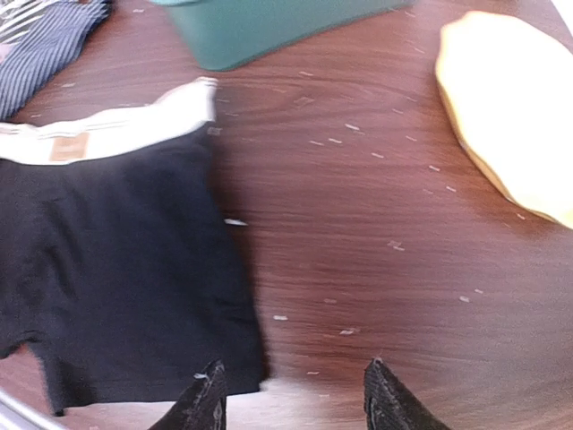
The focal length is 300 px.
Question: How deep is the white waistband relative to the fingertips, in the gripper's pointing direction?
Answer: 0.155 m

Question: How deep is the green divided tray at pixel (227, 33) relative to the fingertips, in the gripper's pointing direction?
Answer: 0.146 m

Question: how far to strafe and how far to raise or lower to aim at the white waistband
Answer: Left 0.142 m, then up 0.063 m

Question: Before grasping the green divided tray, what lateral and vertical alignment move is needed?
Answer: Left 0.043 m, then up 0.127 m

